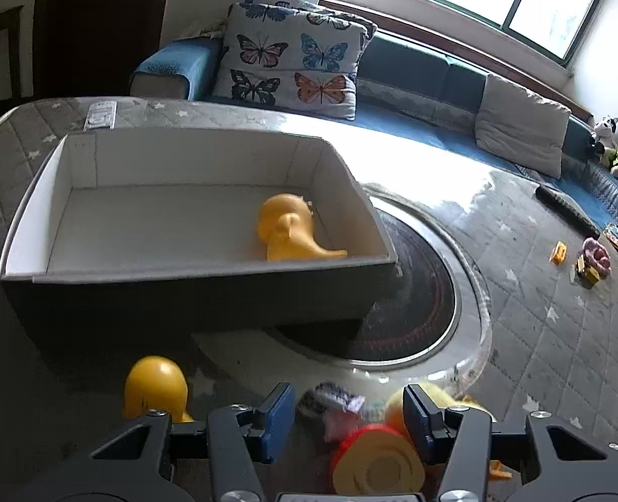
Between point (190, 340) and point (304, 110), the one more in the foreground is point (190, 340).
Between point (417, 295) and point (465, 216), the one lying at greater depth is point (465, 216).
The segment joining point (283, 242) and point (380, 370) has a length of 5 inches.
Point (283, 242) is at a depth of 11 inches.
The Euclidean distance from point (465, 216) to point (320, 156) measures 9 inches.
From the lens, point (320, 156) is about 16 inches away.
